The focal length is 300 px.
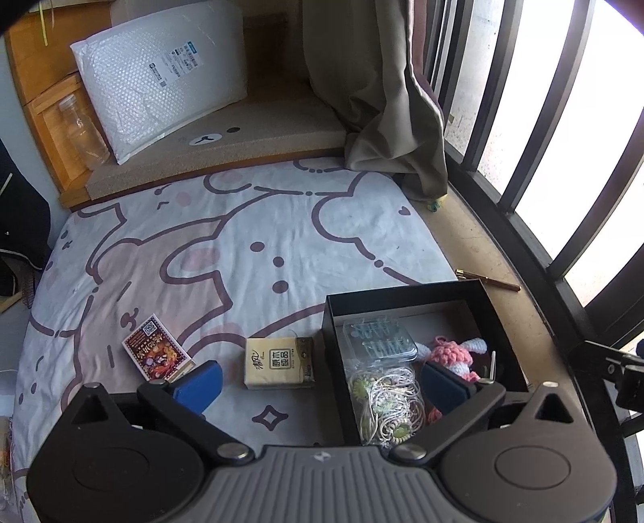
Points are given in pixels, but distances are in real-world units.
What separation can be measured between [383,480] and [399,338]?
0.29 metres

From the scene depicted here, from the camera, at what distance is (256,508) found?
0.134 feet

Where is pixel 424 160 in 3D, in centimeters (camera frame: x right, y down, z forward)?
(20.1, -24.8, 53.8)

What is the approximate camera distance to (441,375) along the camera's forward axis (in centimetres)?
11.6

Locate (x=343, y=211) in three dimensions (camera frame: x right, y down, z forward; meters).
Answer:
(0.032, -0.119, 0.482)

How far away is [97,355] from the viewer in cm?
30.2

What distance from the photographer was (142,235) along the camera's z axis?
429 mm

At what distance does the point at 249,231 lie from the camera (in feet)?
1.45

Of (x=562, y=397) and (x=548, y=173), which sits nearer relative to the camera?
(x=562, y=397)

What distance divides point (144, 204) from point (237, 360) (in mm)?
368

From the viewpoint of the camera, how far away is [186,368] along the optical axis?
0.996ft

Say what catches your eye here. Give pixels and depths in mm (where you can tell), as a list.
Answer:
- clear jar (83, 133)
- clear blister pack (378, 336)
- white bubble mailer (157, 77): 435 mm
- beige curtain (378, 93)
- yellow tissue pack (278, 362): 300 mm
- bed (242, 225): 448 mm

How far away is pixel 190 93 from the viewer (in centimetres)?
50.9

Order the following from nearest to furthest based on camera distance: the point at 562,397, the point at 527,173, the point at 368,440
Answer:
the point at 562,397, the point at 368,440, the point at 527,173

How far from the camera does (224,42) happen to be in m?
0.49

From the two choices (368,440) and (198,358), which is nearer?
(368,440)

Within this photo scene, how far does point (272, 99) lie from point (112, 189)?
1.442 ft

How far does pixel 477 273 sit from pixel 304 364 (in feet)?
1.24
